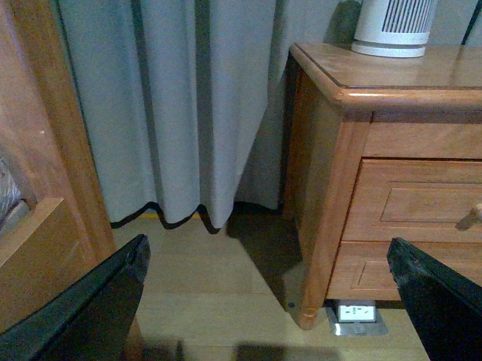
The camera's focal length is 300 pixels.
### Is the fingertip distance to the drawer @ (420, 201) shorter than 0.2 meters? Yes or no?
no

